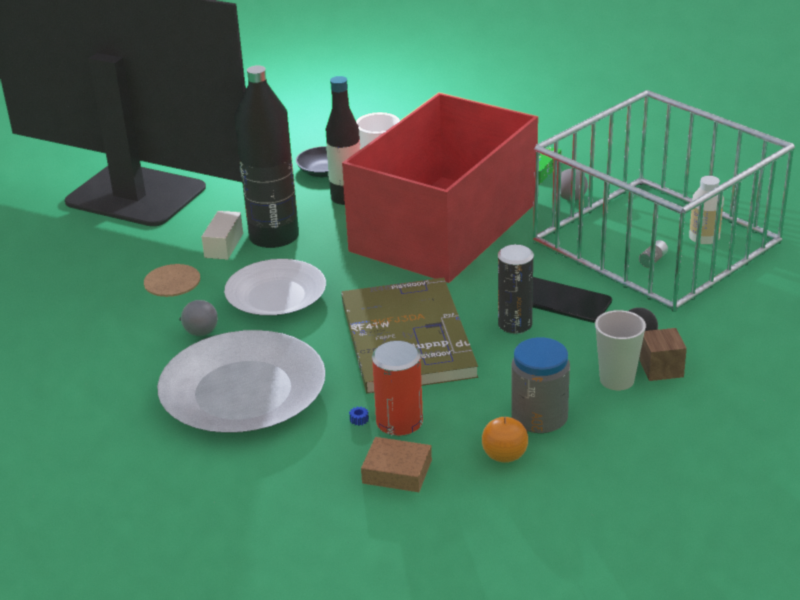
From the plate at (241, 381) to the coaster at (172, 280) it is 0.32 m.
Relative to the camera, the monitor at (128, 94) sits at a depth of 2.36 m.
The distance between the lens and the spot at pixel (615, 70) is 2.86 m.
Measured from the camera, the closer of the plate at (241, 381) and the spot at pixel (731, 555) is the spot at pixel (731, 555).
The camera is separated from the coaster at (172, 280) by 2.24 m.
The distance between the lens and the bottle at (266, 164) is 2.23 m.
